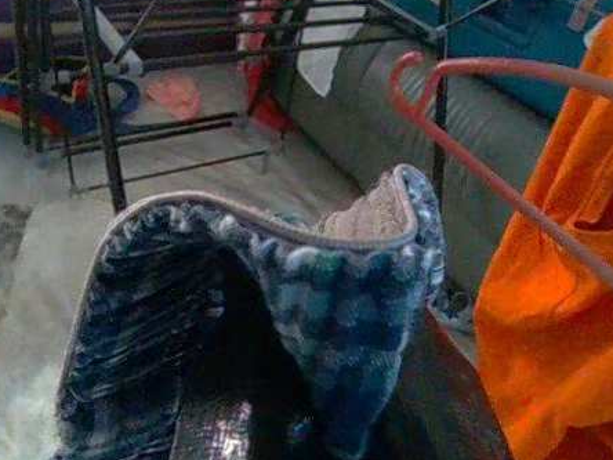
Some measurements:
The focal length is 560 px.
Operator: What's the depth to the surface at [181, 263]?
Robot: ~73 millimeters
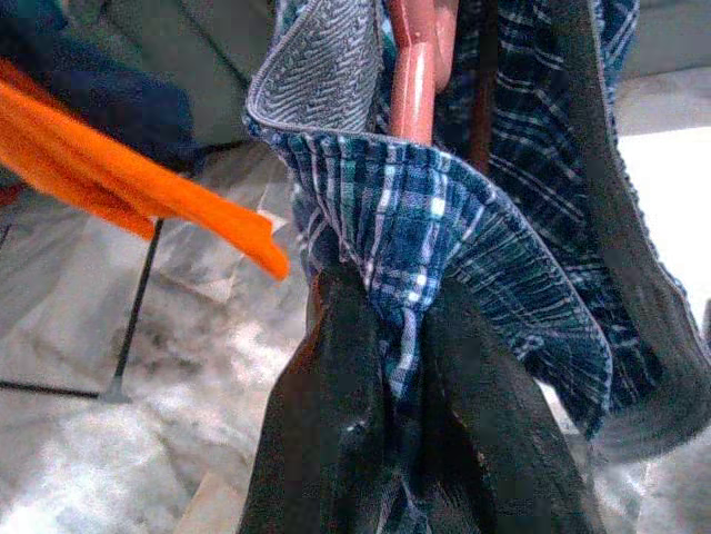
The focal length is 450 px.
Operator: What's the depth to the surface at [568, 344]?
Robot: ~110 millimeters
